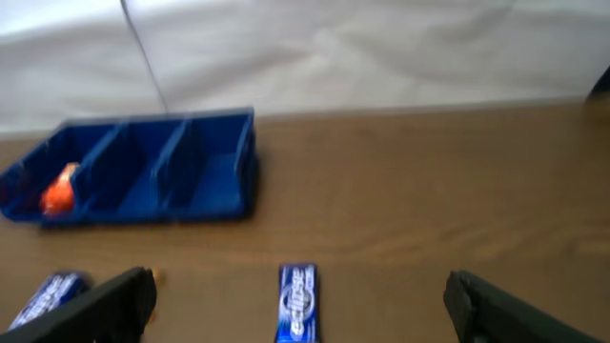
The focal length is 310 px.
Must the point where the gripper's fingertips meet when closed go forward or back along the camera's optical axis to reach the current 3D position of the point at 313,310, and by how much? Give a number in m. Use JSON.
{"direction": "forward", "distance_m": 0.164}

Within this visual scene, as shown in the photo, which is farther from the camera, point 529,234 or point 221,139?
point 221,139

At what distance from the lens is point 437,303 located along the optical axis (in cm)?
28.2

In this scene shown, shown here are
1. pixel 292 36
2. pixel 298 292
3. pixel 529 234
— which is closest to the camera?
pixel 298 292

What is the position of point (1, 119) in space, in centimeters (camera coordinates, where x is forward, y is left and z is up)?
(64.2, 63.1, 11.5)

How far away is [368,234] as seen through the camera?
1.149 feet

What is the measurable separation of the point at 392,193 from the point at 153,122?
1.148 ft

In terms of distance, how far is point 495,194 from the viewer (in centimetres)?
38.3

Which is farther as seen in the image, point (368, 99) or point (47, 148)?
point (368, 99)

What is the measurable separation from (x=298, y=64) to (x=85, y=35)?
0.370 m

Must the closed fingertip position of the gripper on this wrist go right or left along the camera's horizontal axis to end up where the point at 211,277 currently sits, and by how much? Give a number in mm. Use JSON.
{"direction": "left", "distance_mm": 98}

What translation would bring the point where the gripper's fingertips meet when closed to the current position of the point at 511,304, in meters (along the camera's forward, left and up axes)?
(-0.028, -0.046, 0.000)

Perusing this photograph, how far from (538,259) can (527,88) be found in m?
0.376

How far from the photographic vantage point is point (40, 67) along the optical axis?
0.572 meters

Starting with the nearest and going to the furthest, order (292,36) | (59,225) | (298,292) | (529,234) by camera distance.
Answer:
1. (298,292)
2. (529,234)
3. (59,225)
4. (292,36)

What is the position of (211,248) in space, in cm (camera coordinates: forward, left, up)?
(35.0, 10.6, -8.3)

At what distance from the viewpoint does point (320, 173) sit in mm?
439

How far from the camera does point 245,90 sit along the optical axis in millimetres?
571

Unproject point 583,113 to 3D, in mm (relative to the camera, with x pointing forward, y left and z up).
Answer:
(515, -465, 102)

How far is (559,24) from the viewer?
0.485 meters

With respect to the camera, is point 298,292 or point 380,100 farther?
point 380,100

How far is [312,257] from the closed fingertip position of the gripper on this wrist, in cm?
24.1

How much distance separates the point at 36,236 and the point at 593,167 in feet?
2.374

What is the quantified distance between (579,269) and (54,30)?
31.58 inches

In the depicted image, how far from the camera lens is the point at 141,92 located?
1.937ft

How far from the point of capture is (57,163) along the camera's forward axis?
42.1cm

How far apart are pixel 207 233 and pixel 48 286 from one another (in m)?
0.153
